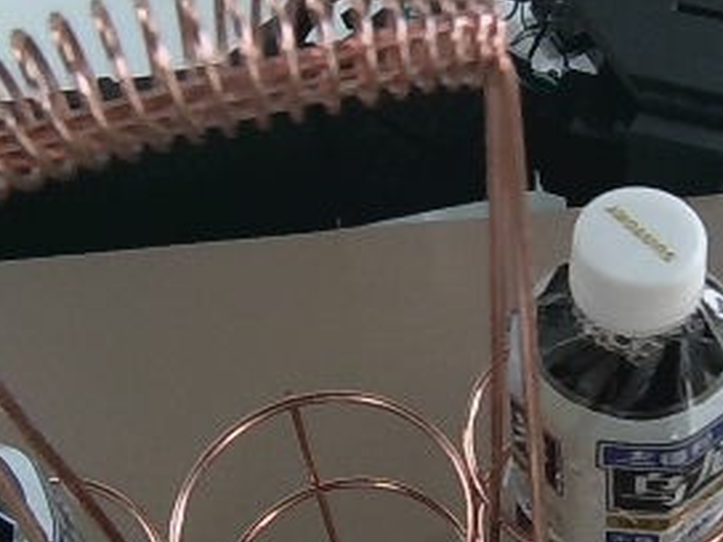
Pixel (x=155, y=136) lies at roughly 7 inches from the camera.
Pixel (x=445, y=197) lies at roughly 25 inches from the camera.
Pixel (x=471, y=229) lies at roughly 22 inches from the camera.
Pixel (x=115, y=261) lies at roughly 22 inches from the camera.
